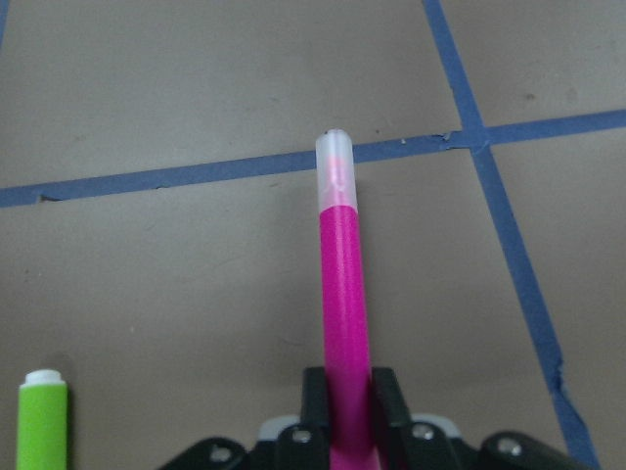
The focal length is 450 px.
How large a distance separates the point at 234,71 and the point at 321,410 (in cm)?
17.6

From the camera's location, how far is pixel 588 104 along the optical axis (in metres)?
0.223

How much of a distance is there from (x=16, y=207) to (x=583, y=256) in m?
0.251

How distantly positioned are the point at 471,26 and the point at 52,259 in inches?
9.37

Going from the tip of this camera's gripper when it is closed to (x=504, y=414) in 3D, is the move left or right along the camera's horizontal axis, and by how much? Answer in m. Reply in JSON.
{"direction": "right", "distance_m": 0.059}

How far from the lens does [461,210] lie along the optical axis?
7.96 inches

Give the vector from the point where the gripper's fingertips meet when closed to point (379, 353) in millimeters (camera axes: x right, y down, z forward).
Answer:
(13, -11, 18)

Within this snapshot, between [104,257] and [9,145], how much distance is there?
8.1 centimetres

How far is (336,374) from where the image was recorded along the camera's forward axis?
0.149 m

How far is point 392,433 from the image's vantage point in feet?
0.396

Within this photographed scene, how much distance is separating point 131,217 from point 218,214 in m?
0.039

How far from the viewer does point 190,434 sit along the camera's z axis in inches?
6.63

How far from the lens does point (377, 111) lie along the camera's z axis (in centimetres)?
22.4

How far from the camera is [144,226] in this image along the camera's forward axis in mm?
202

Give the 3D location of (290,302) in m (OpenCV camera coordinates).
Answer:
(-0.010, 0.028, 0.187)

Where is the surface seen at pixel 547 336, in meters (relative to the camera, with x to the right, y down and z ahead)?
(0.092, 0.040, 0.180)

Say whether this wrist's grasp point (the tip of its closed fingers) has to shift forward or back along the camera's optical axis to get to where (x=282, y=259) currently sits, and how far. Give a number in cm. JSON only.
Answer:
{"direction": "forward", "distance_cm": 3.4}

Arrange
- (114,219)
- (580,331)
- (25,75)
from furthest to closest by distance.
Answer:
(25,75) > (114,219) > (580,331)

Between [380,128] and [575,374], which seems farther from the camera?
[380,128]

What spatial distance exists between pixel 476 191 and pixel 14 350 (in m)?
0.206

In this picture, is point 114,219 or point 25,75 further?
point 25,75

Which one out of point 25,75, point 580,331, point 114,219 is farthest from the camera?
point 25,75

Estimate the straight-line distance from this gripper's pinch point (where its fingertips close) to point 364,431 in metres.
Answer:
0.018

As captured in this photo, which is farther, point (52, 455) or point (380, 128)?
point (380, 128)

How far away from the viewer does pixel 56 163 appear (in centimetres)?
21.5

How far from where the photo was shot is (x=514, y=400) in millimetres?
171

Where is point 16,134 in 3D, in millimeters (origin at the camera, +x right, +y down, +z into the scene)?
(-147, -49, 222)
